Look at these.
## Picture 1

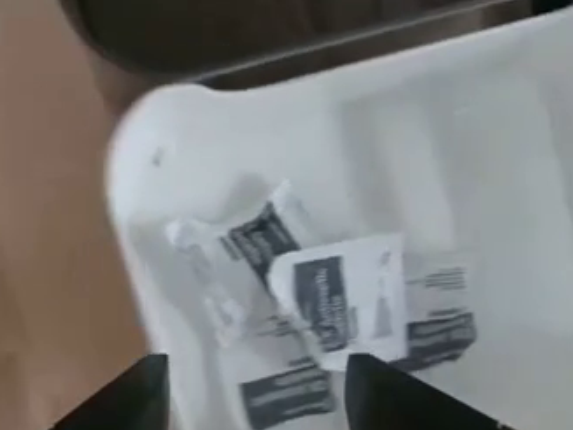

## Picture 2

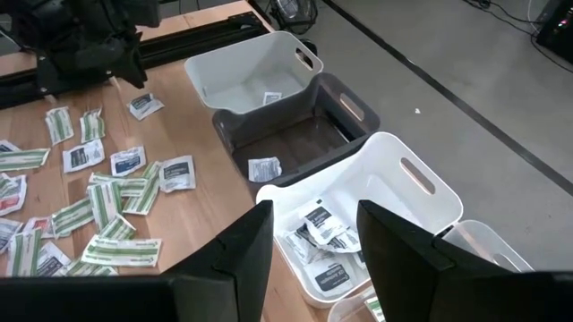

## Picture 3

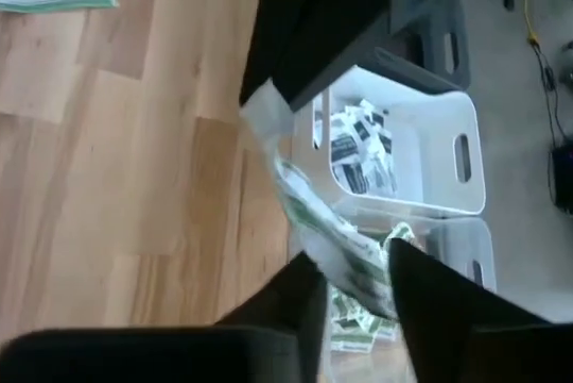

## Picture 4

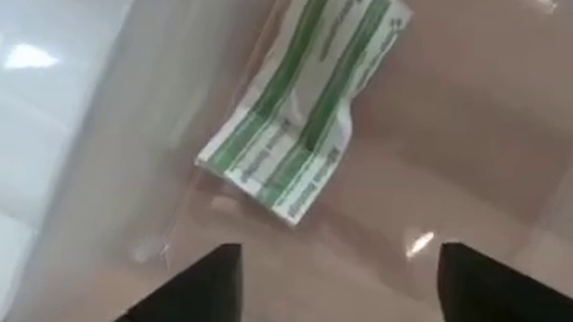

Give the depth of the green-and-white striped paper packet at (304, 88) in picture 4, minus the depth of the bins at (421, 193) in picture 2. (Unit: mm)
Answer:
-164 mm
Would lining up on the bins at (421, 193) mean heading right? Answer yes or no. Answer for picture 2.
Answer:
yes
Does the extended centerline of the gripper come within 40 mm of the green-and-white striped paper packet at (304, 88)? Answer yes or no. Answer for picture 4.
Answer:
yes
